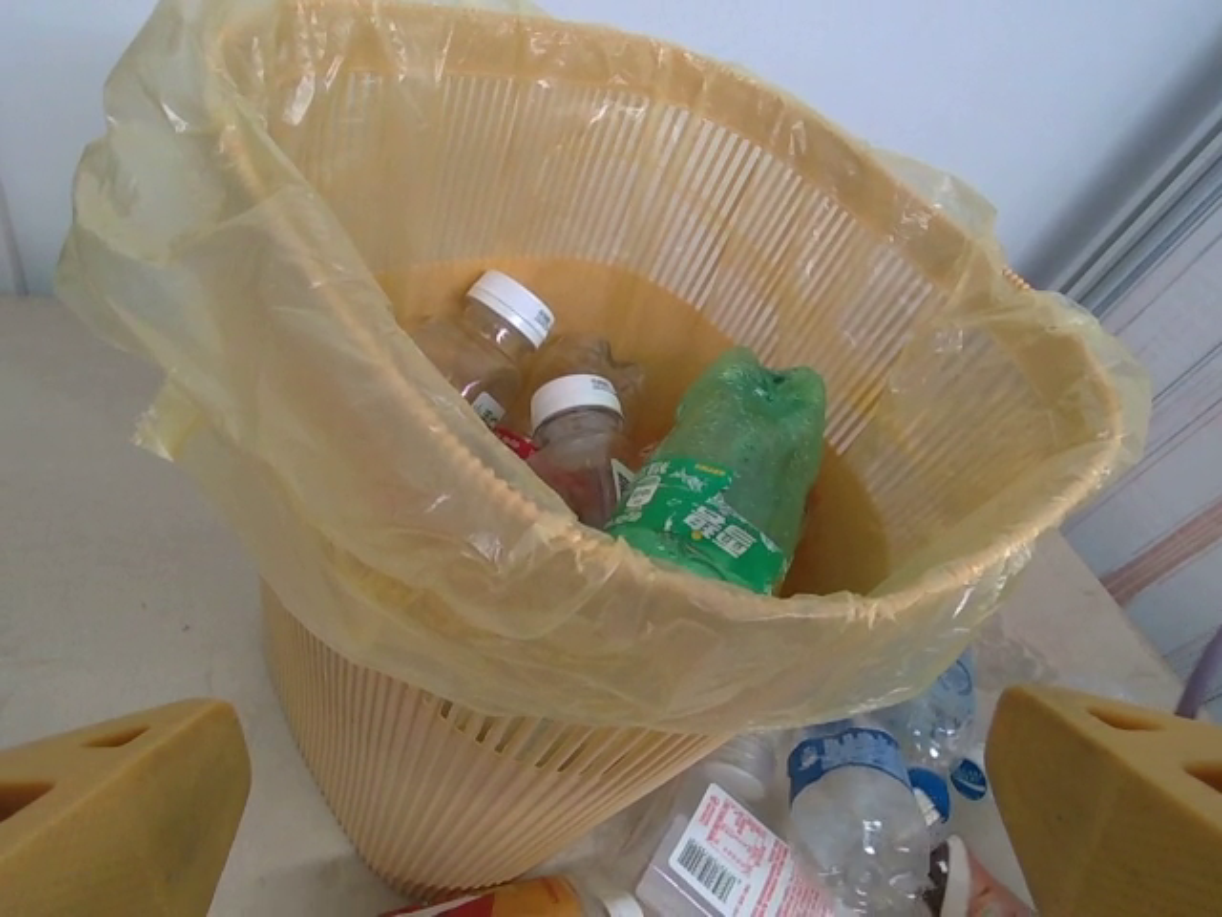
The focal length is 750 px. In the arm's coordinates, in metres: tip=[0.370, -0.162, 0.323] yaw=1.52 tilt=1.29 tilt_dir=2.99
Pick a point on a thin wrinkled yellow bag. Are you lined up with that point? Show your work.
Thin wrinkled yellow bag: at (291, 214)
Going straight down, the gripper lands: below the image
Gap right in the image ~ -0.065 m
Gap up in the image ~ 0.084 m
Image right, in the arm's axes = (cos(yaw), sin(yaw)) = (cos(1.52), sin(1.52)) = (0.051, 0.999)
Image up, in the arm's axes = (-sin(yaw), cos(yaw)) = (-0.999, 0.051)
Move = gap right * image right + gap up * image up = -0.065 * (0.051, 0.999) + 0.084 * (-0.999, 0.051) = (-0.087, -0.061) m
Goal = tip + move = (0.370, -0.162) + (-0.087, -0.061) = (0.283, -0.223) m
Distance to move = sqrt((-0.087)**2 + (-0.061)**2) = 0.106 m
Lined up (within 0.02 m)? 0.106 >= 0.02, so no
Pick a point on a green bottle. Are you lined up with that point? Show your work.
Green bottle: at (715, 507)
Going straight down, the gripper lands: below the image
Gap right in the image ~ 0.062 m
Gap up in the image ~ 0.118 m
Image right, in the arm's axes = (cos(yaw), sin(yaw)) = (cos(1.52), sin(1.52)) = (0.051, 0.999)
Image up, in the arm's axes = (-sin(yaw), cos(yaw)) = (-0.999, 0.051)
Move = gap right * image right + gap up * image up = 0.062 * (0.051, 0.999) + 0.118 * (-0.999, 0.051) = (-0.115, 0.068) m
Goal = tip + move = (0.370, -0.162) + (-0.115, 0.068) = (0.255, -0.094) m
Distance to move = sqrt((-0.115)**2 + 0.068**2) = 0.134 m
Lined up (within 0.02 m)? 0.134 >= 0.02, so no
